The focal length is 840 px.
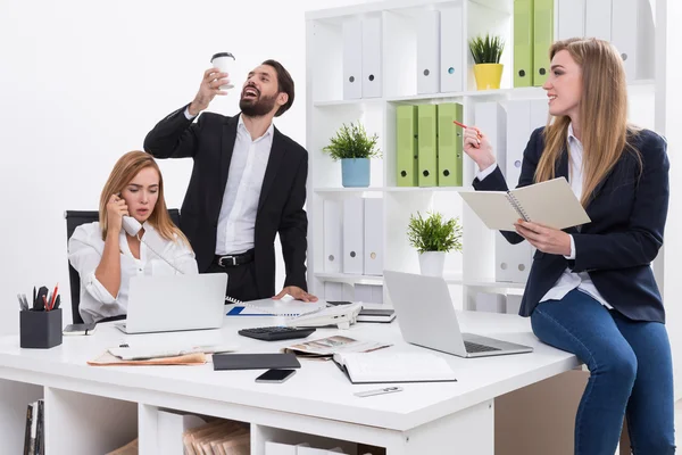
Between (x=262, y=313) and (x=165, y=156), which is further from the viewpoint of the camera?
(x=165, y=156)

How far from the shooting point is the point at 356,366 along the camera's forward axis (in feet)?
5.84

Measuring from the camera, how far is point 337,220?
383cm

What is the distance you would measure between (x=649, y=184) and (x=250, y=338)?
3.81 feet

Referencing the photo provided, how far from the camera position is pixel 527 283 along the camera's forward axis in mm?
2475

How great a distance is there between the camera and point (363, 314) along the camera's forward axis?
2627mm

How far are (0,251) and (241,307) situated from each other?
1.44 m

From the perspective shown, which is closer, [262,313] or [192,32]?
[262,313]

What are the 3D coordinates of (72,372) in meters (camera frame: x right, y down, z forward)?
(-0.61, 0.33, 1.89)

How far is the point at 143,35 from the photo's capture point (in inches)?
171

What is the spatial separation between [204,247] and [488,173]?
1317mm

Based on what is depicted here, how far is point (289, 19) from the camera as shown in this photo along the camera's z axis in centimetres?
529

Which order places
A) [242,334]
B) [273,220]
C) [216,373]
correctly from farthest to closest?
[273,220]
[242,334]
[216,373]

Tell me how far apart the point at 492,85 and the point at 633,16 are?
23.8 inches

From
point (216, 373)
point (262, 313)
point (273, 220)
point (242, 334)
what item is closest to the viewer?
point (216, 373)

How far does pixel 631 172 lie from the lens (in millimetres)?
2293

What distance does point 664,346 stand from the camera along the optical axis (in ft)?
7.14

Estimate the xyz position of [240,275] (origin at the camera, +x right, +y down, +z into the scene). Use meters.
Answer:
(-0.41, 0.20, 3.42)

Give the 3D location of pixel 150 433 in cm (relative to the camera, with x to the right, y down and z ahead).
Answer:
(-42, 45, 184)

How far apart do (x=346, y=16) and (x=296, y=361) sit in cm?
231

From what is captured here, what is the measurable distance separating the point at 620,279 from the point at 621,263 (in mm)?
49

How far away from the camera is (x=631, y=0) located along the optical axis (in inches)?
122
